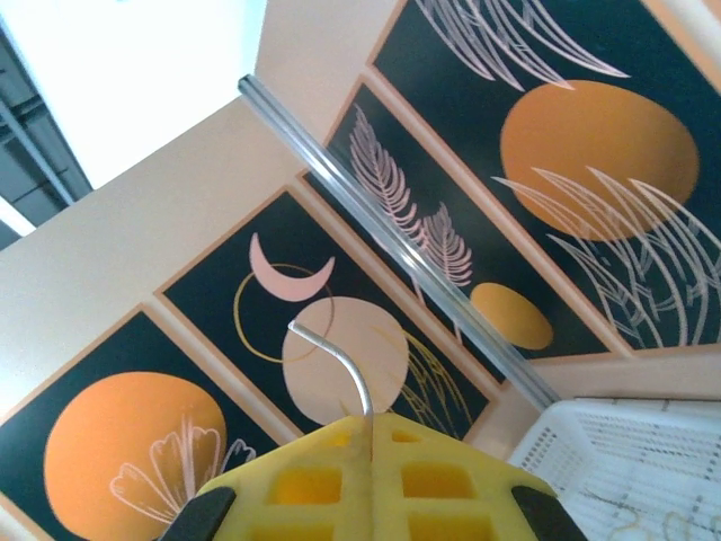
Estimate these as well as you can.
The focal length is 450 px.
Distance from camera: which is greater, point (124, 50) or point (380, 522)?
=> point (124, 50)
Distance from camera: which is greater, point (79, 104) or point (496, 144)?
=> point (79, 104)
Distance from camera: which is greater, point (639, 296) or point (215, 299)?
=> point (215, 299)
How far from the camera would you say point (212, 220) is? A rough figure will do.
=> roughly 83 centimetres
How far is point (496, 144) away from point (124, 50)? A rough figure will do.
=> roughly 145 centimetres
